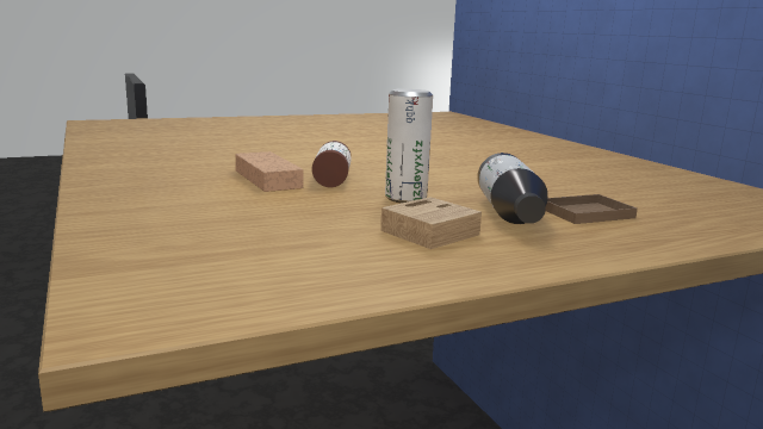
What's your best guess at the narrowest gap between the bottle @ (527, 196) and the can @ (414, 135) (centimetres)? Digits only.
6
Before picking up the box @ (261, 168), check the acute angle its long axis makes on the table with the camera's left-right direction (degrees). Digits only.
61
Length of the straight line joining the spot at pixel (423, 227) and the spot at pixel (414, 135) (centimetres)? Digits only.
17
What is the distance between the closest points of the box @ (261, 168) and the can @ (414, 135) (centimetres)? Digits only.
11
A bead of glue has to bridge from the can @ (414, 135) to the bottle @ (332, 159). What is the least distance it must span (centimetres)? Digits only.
6
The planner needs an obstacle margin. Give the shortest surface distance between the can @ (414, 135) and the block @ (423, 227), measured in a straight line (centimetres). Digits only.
6
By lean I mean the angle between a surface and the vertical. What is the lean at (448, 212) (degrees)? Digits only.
89
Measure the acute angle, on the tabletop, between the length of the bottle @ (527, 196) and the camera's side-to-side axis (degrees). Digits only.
89
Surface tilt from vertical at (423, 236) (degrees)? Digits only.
0
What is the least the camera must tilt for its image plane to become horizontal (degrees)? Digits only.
74
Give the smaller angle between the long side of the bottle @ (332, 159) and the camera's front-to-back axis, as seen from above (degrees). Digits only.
1
